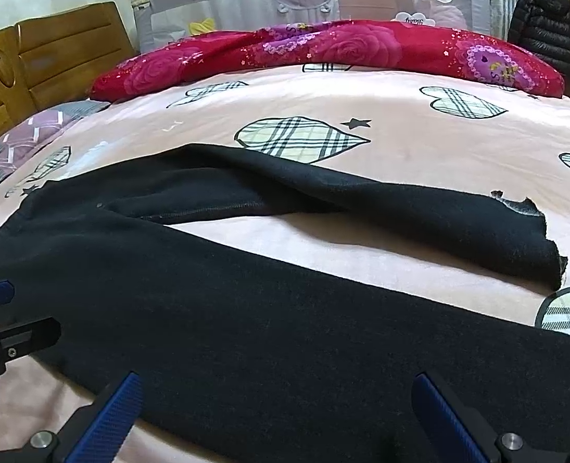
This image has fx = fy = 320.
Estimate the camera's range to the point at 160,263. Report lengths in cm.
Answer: 23.0
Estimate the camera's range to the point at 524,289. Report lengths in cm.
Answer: 17.5
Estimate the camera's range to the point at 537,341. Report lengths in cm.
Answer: 13.9
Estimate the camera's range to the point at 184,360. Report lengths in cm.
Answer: 16.8
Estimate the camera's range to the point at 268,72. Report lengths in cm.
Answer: 84.5
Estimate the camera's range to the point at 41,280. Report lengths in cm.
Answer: 23.5
